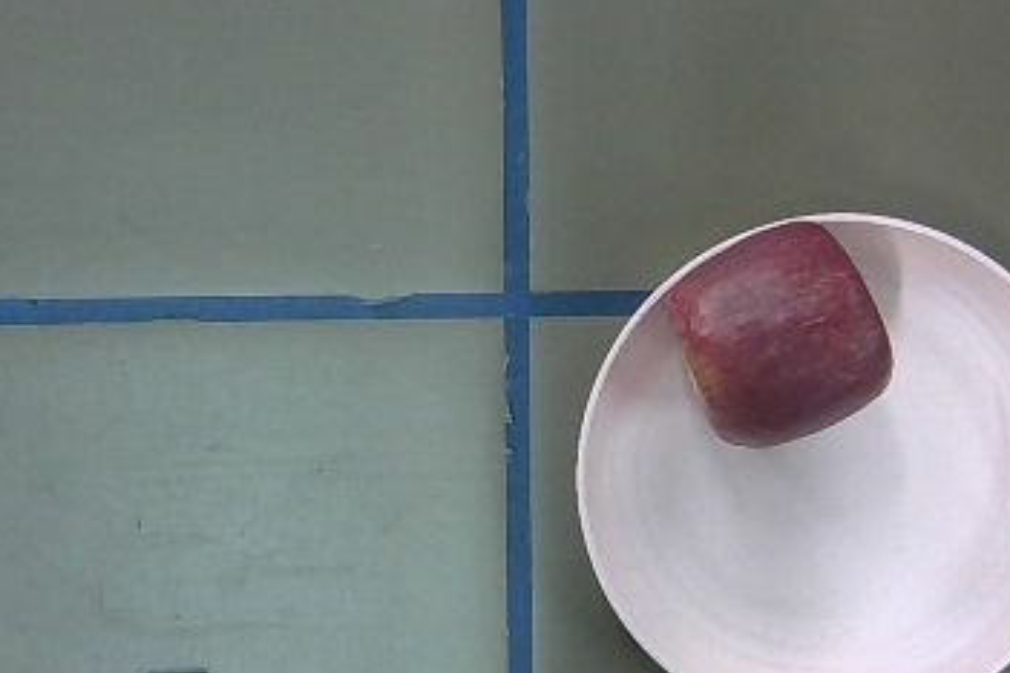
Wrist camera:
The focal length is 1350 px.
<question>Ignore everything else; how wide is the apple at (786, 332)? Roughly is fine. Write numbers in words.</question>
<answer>Seven centimetres</answer>
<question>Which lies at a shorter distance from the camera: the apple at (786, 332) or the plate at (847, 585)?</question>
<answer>The apple</answer>
